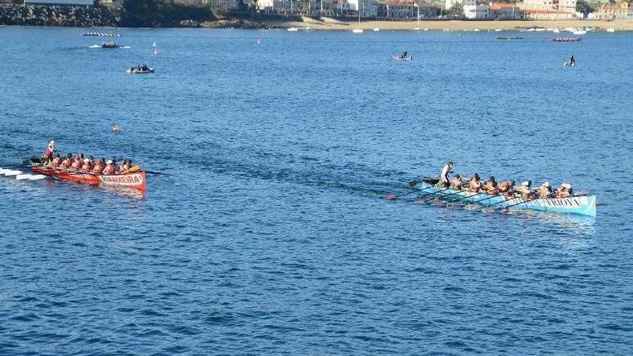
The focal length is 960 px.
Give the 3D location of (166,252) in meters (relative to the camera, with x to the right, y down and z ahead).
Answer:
(-8.49, 4.20, 54.16)

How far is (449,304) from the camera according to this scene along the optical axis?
153ft

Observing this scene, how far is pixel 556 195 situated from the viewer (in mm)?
61656

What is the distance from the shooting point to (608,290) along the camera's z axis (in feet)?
160

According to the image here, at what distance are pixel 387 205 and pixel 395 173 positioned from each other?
10.5m

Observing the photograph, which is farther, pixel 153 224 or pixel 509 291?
pixel 153 224

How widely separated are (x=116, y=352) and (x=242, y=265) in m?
12.3

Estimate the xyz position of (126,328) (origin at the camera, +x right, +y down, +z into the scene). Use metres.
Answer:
(-8.59, 6.79, 43.19)

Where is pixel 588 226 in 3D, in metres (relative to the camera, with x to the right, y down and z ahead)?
(16.97, 3.06, 59.78)

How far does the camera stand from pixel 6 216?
2402 inches

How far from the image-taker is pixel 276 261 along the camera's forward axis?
173 feet

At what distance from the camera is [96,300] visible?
46469mm

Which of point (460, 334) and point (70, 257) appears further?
point (70, 257)

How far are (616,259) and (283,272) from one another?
18.9 meters

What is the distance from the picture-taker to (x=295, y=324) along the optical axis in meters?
43.9

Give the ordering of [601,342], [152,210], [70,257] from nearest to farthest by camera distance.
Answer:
[601,342], [70,257], [152,210]

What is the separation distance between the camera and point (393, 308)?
4578 cm

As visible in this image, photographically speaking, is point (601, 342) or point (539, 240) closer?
point (601, 342)

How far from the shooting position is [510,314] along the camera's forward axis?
149 feet

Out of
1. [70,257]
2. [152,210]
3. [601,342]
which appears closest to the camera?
[601,342]

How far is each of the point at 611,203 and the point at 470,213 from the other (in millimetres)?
11178

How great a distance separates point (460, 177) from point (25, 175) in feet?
105

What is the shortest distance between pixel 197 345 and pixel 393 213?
2417cm
